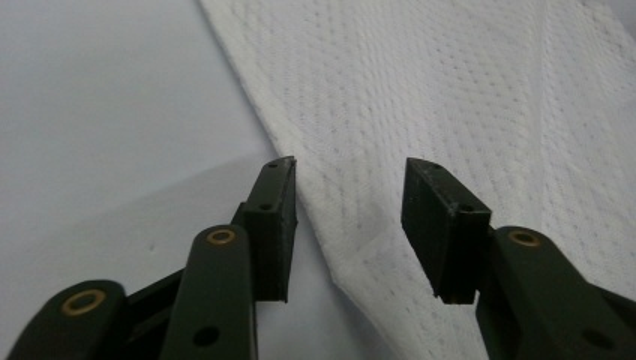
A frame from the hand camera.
1. How much distance separates the camera from the spot at (195, 306)?
0.053 m
2. What distance separates the spot at (195, 306) from the spot at (237, 39)?
0.125 m
3. Tell me the distance between the camera and the spot at (237, 39).
0.145 m
4. How long would a straight line from the spot at (459, 105) to the spot at (555, 137) be?
0.059 m
5. Which one is less deep in the scene, the spot at (173, 171) or the spot at (357, 104)?
the spot at (173, 171)
6. Quick one: depth of the spot at (551, 101)?
0.184 m
7. Work out how far the spot at (555, 137) is from the camera's viewpoint.
0.174 m
8. Between the spot at (173, 171) and the spot at (357, 104), what's the distance?
0.082 m
